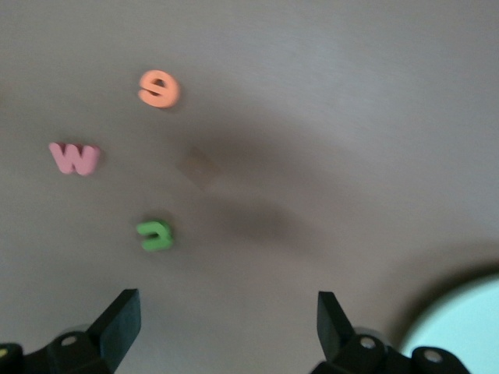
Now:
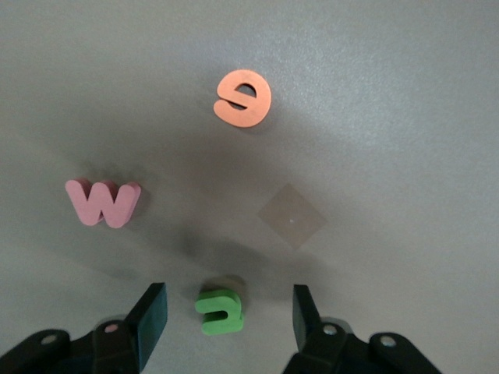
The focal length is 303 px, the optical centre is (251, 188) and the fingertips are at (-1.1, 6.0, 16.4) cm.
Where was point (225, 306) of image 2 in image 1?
[157, 230]
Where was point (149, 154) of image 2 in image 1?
[103, 125]
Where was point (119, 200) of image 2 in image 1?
[85, 157]
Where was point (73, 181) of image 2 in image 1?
[54, 143]
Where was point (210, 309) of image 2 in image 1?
[147, 231]
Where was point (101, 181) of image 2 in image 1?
[72, 144]
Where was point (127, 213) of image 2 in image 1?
[90, 166]
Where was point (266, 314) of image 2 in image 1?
[188, 233]
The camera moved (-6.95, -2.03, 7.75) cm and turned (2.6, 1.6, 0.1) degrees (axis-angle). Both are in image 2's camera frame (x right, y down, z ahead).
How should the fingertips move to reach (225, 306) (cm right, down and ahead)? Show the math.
In image 1: (157, 230)
Lens distortion: small
Corrected for the turn = (157, 230) rotated by (-2.6, -1.6, -0.1) degrees = (147, 245)
Disparity in x = 147 - 225 = -78 px
Pixels from centre = 147 - 251 = -104 px
Depth = (focal length × move right - pixels from centre × move ahead) / disparity = (303 × (-6.95) - (-104) × 7.75) / (-78) = (-2105.85 - (-806)) / (-78) = -1299.85 / (-78) = 16.7 cm
Right of the camera = (x - centre x) × depth / focal length = (225 - 251) × 16.7 / 303 = -1.4 cm
Down from the camera = (y - centre y) × depth / focal length = (306 - 188) × 16.7 / 303 = 6.5 cm
Offset = (right, down, depth) - fingertips = (-1.4, 6.5, 16.7) - (-1.1, 6.0, 16.4) = (-0.3, 0.5, 0.3) cm
Between the fingers? yes
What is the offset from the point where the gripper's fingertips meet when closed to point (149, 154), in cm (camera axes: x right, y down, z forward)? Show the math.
In image 1: (103, 125)
Lens distortion: small
Corrected for the turn = (103, 125) rotated by (-2.6, -1.6, -0.1) degrees = (94, 139)
Disparity in x = 94 - 149 = -55 px
Pixels from centre = 94 - 251 = -157 px
Depth = (focal length × move right - pixels from centre × move ahead) / disparity = (303 × (-6.95) - (-157) × 7.75) / (-55) = (-2105.85 - (-1216.75)) / (-55) = -889.1 / (-55) = 16.2 cm
Right of the camera = (x - centre x) × depth / focal length = (149 - 251) × 16.2 / 303 = -5.5 cm
Down from the camera = (y - centre y) × depth / focal length = (154 - 188) × 16.2 / 303 = -1.8 cm
Offset = (right, down, depth) - fingertips = (-5.5, -1.8, 16.2) - (-1.1, 6.0, 16.4) = (-4.4, -7.8, -0.2) cm
Between the fingers? no
